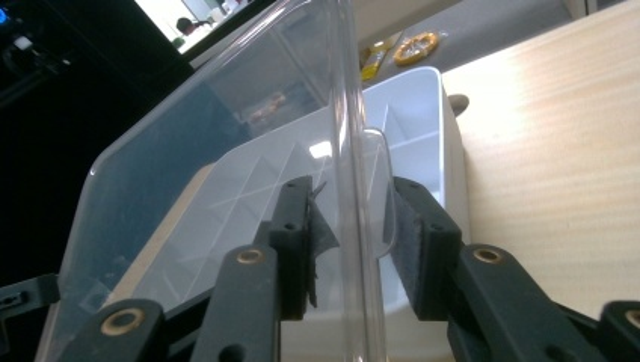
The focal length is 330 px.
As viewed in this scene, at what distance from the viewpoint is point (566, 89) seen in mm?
290

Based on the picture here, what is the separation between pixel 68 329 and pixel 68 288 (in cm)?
3.1

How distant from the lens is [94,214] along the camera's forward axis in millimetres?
281

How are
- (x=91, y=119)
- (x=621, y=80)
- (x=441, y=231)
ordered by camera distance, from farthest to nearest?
1. (x=91, y=119)
2. (x=621, y=80)
3. (x=441, y=231)

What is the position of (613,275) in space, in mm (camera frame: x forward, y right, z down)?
(185, 167, 54)

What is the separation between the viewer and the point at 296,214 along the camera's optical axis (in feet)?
0.27

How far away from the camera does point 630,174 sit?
215mm

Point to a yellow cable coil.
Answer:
[415,47]

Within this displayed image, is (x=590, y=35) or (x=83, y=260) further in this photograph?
(x=590, y=35)

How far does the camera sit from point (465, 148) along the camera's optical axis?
312mm

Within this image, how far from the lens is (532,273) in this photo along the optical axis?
0.685ft

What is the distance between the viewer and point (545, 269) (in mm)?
206

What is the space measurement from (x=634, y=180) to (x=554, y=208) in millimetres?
47

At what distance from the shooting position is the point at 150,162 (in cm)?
26.6

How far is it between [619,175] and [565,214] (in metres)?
0.04

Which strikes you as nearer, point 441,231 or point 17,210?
point 441,231

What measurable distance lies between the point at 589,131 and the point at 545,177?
5.1cm

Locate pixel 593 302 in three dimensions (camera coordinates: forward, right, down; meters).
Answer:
(0.182, 0.153, 0.068)
